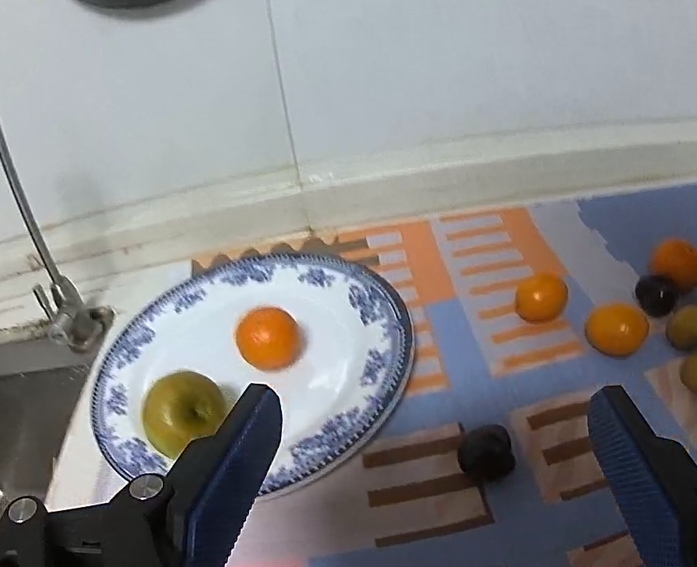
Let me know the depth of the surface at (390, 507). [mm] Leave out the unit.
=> 207
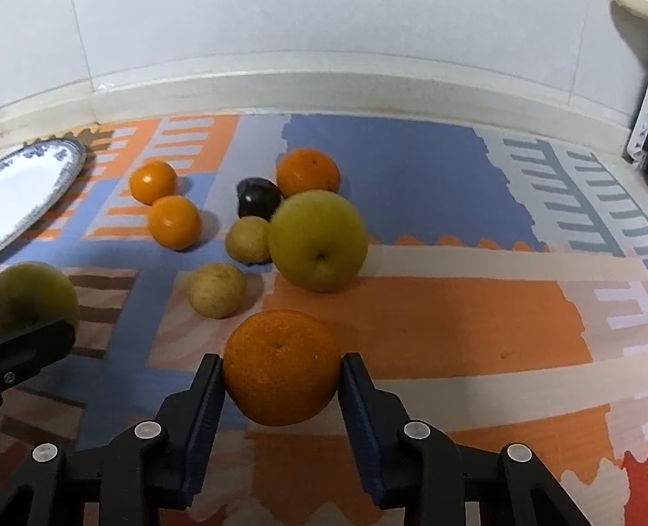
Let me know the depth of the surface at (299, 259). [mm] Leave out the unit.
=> 161
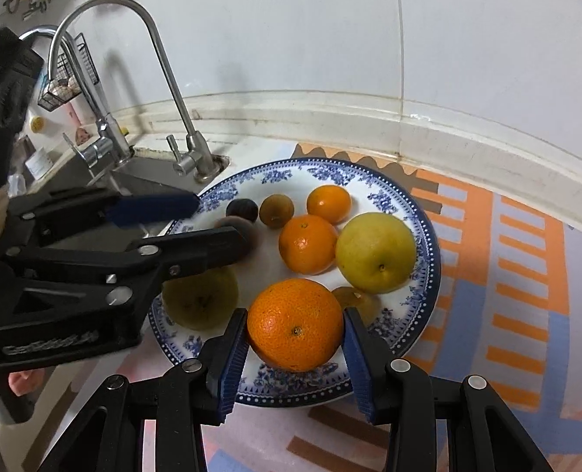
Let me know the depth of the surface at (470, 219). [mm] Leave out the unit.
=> 189
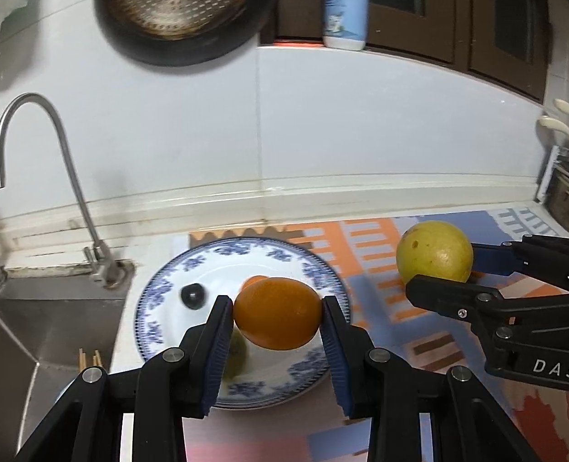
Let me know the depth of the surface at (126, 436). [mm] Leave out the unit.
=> 152
